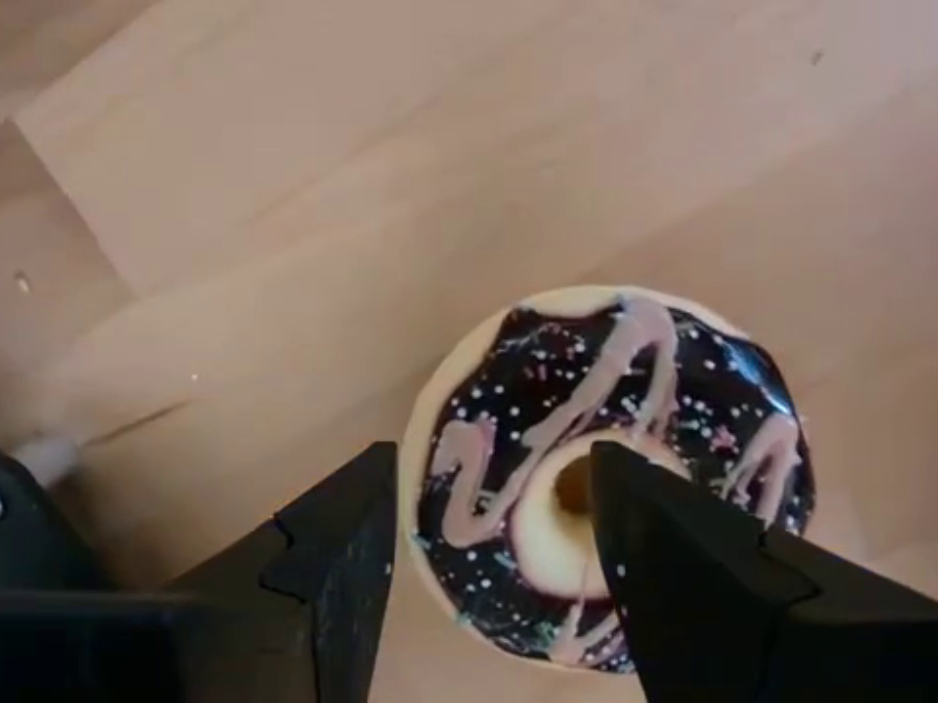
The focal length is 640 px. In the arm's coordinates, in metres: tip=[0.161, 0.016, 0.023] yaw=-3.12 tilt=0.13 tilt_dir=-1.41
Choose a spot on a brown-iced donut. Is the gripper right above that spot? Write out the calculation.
Brown-iced donut: at (518, 420)
Where the gripper would land: (475, 470)
Error right in the image ~ 0.007 m
Error up in the image ~ 0.010 m
Image right, in the arm's axes = (cos(yaw), sin(yaw)) = (cos(-3.12), sin(-3.12)) = (-1.000, -0.022)
Image up, in the arm's axes = (-sin(yaw), cos(yaw)) = (0.022, -1.000)
Move = error right * image right + error up * image up = 0.007 * (-1.000, -0.022) + 0.010 * (0.022, -1.000) = (-0.007, -0.010) m
New position = tip + move = (0.161, 0.016) + (-0.007, -0.010) = (0.154, 0.006) m
Length of the move = sqrt((-0.007)**2 + (-0.010)**2) = 0.012 m
Lined up (within 0.02 m)? 0.012 < 0.02, so yes
